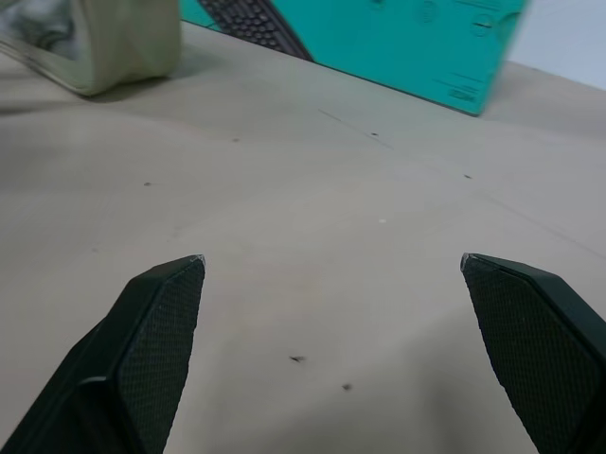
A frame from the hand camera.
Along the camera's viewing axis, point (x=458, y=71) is 35.7 cm out.
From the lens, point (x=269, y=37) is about 47.1 cm away.
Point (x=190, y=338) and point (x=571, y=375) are 7.7 cm apart.
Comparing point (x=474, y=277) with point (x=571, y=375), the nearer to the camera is point (x=571, y=375).
